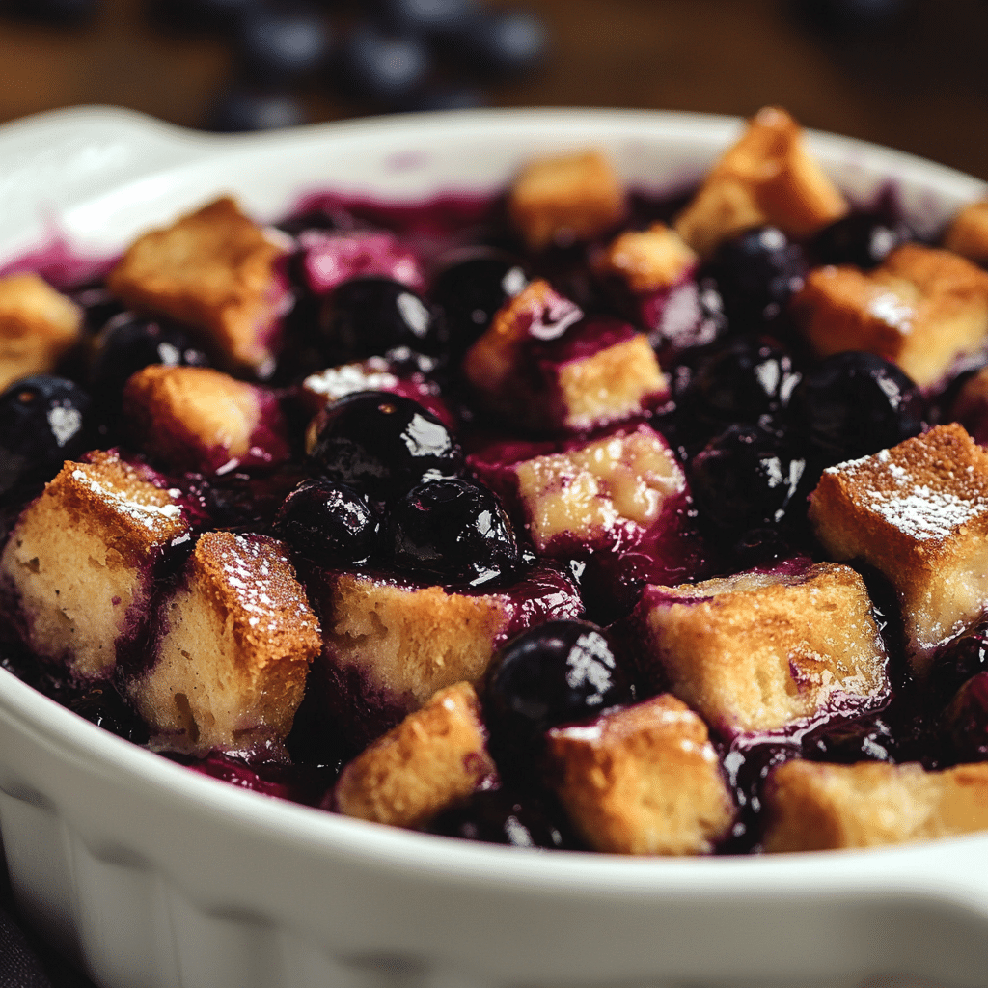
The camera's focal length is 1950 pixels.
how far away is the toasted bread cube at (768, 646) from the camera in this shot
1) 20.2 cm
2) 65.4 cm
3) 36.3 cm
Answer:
1
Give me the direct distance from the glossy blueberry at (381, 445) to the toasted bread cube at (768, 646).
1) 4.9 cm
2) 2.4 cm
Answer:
1
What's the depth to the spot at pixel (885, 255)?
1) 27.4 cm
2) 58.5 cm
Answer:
1
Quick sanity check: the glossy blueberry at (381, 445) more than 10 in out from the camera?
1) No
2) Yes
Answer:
1
